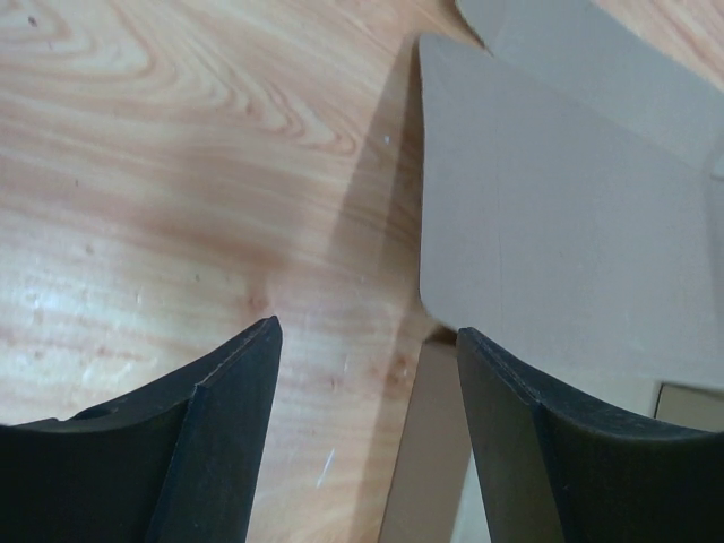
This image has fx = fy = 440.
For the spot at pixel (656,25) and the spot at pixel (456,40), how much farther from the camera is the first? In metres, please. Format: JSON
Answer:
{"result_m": 0.076}
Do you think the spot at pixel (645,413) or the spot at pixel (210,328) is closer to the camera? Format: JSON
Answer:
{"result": "spot at pixel (210,328)"}
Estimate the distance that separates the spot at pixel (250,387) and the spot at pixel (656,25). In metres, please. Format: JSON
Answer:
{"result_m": 0.398}
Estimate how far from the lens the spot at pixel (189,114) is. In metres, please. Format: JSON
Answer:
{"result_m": 0.198}
